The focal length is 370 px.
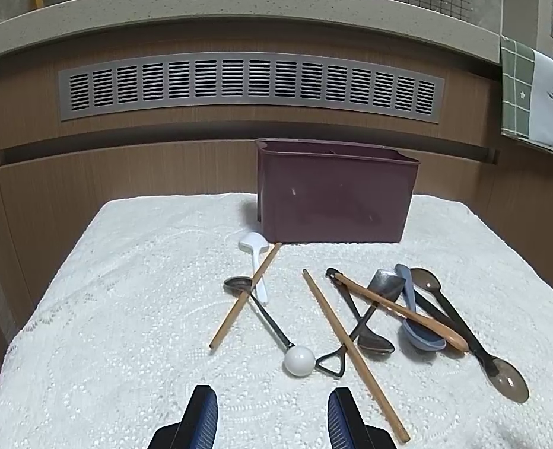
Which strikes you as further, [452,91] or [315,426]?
[452,91]

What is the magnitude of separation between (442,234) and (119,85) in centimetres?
50.6

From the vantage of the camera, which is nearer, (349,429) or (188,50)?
(349,429)

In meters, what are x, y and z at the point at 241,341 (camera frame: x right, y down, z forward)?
(-0.027, 0.090, 0.271)

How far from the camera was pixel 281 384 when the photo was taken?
0.233 meters

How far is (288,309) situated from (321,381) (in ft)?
0.279

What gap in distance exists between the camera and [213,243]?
41.5 centimetres

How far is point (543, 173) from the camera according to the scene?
2.038 feet

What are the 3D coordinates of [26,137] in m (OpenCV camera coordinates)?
(-0.389, -0.161, 0.473)

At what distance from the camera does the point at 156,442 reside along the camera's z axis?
0.078 meters

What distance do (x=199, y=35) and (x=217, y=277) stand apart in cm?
34.9

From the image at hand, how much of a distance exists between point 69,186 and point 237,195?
0.272 metres

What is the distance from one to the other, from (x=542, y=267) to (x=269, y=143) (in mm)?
731

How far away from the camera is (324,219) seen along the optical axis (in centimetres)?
41.8

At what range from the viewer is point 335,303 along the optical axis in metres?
0.325

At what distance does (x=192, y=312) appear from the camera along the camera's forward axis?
0.985ft

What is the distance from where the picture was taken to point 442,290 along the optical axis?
1.167 ft

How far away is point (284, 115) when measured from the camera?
1.737ft

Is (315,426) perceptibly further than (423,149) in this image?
No

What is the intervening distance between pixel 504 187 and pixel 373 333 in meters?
0.530

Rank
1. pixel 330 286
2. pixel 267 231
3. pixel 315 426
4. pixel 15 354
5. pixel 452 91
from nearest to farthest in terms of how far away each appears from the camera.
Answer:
1. pixel 315 426
2. pixel 15 354
3. pixel 330 286
4. pixel 267 231
5. pixel 452 91

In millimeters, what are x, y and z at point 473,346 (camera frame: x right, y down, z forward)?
(174, 98, 273)

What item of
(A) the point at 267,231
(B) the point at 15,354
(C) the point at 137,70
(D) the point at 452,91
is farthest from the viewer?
(D) the point at 452,91
